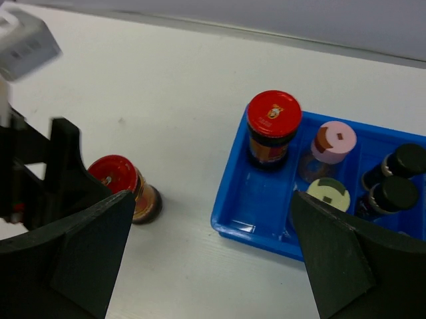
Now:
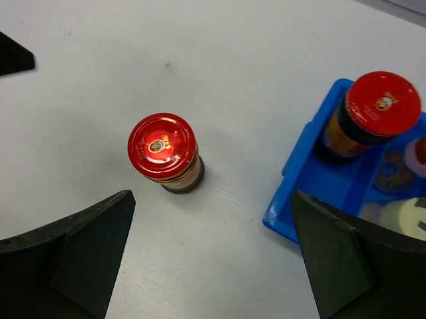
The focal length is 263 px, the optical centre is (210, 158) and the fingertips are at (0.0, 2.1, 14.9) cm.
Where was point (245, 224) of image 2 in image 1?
[205, 239]
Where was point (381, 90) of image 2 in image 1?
[269, 104]
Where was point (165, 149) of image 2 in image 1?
[112, 183]
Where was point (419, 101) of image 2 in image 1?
[298, 105]
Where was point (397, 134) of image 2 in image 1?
[290, 132]
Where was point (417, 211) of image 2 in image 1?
[320, 189]
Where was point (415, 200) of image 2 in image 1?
[317, 181]
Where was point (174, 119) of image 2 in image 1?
[116, 158]
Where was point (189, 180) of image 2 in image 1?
[144, 208]
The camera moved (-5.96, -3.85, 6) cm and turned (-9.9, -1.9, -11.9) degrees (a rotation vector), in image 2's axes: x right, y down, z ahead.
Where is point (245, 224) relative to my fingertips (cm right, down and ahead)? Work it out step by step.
Match in image 1: (205, 239)
Lens distortion: small
With the camera's turn undone = (205, 239) rotated by (9.9, 1.9, 11.9) degrees = (202, 190)
Parallax in x = 202 - 245 = -43 px
Pixels from centre = 202 - 210 = -8 px
Depth = (focal length * move right - pixels from centre * move ahead) / parallax = (263 * (-5.96) - (-8) * 6) / (-43) = (-1567.48 - (-48)) / (-43) = -1519.48 / (-43) = 35.3 cm
Right of the camera = (x - centre x) * depth / focal length = (245 - 210) * 35.3 / 263 = 4.7 cm
Down from the camera = (y - centre y) * depth / focal length = (224 - 158) * 35.3 / 263 = 8.9 cm
From the fingertips = (right, down, depth) - fingertips = (4.7, 8.9, 35.3) - (0.0, 2.1, 14.9) = (4.7, 6.8, 20.4) cm
Between the fingers? no
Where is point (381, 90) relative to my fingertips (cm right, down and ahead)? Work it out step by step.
Match in image 1: (269, 104)
Lens distortion: small
With the camera's turn undone = (269, 104) rotated by (9.9, 1.9, 11.9) degrees = (297, 69)
Parallax in x = 297 - 381 = -84 px
Pixels from centre = 297 - 210 = 87 px
Depth = (focal length * move right - pixels from centre * move ahead) / parallax = (263 * (-5.96) - 87 * 6) / (-84) = (-1567.48 - 522) / (-84) = -2089.48 / (-84) = 24.9 cm
Right of the camera ~ 16.4 cm
Down from the camera ~ -6.5 cm
From the fingertips = (right, down, depth) - fingertips = (16.4, -6.5, 24.9) - (0.0, 2.1, 14.9) = (16.4, -8.6, 10.0) cm
Between the fingers? no
